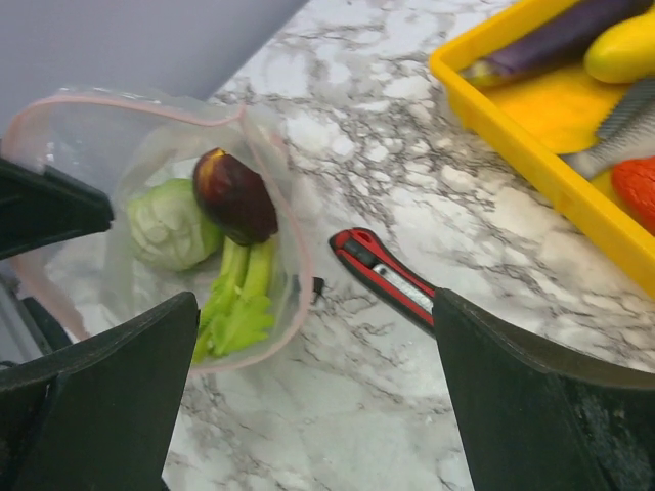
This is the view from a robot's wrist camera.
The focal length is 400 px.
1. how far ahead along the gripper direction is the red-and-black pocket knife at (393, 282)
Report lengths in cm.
Estimated 11.1 centimetres.
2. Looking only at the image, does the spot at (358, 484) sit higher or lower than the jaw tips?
In the image, the spot at (358, 484) appears lower than the jaw tips.
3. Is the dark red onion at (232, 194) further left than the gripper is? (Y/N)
Y.
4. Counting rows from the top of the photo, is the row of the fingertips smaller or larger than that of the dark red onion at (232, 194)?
The row number is larger for the fingertips.
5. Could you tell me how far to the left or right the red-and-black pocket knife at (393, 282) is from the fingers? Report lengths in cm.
About 5.9 centimetres right.
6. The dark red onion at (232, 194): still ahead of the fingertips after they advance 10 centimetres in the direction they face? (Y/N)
Y.
